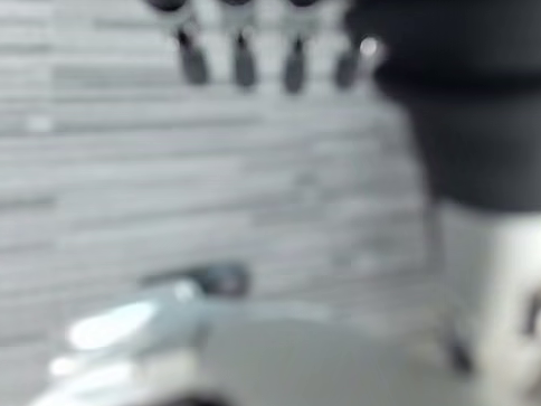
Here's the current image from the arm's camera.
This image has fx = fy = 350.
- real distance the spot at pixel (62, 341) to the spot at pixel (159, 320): 12.2 inches
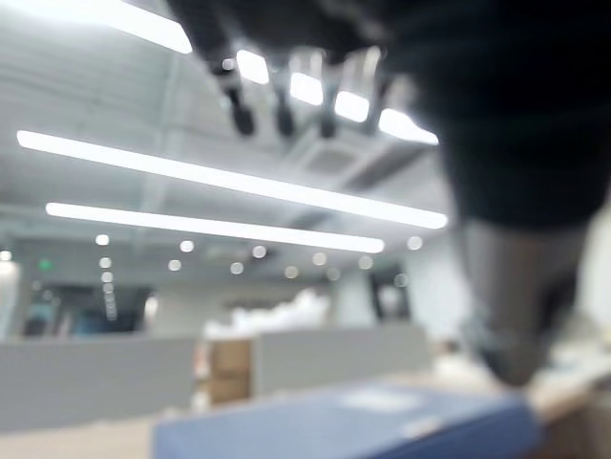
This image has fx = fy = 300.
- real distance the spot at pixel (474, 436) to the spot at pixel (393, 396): 3.9 inches
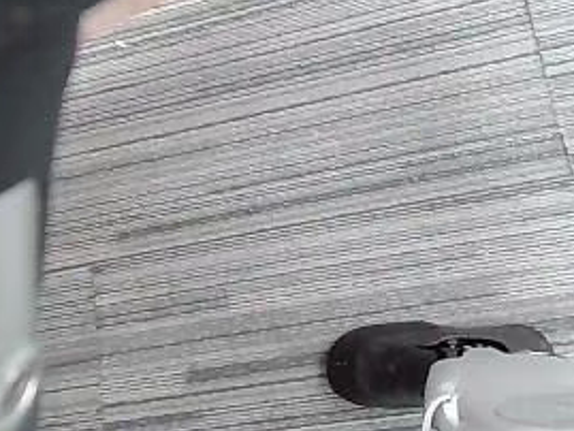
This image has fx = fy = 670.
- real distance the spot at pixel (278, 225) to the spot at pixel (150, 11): 9.5 inches
